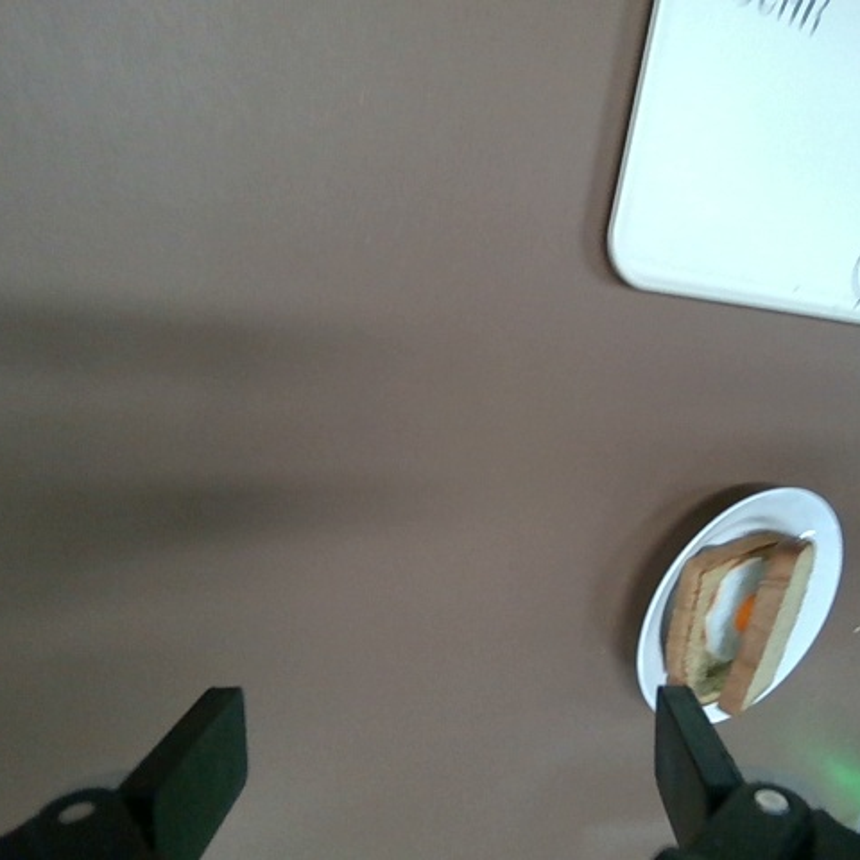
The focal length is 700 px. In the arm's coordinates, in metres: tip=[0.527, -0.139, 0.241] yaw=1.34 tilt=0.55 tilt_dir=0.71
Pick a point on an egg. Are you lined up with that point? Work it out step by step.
Egg: at (728, 617)
Spot straight below the gripper: (270, 399)
Gap right in the image ≈ 0.314 m
Gap up in the image ≈ -0.227 m
Image right, in the arm's axes = (cos(yaw), sin(yaw)) = (cos(1.34), sin(1.34)) = (0.229, 0.973)
Image up, in the arm's axes = (-sin(yaw), cos(yaw)) = (-0.973, 0.229)
Move = gap right × image right + gap up × image up = 0.314 × (0.229, 0.973) + (-0.227) × (-0.973, 0.229) = (0.293, 0.254) m
New position = tip + move = (0.527, -0.139) + (0.293, 0.254) = (0.820, 0.115) m
Distance to move = √(0.293² + 0.254²) = 0.388 m
Lined up (within 0.02 m)? 0.388 ≥ 0.02, so no
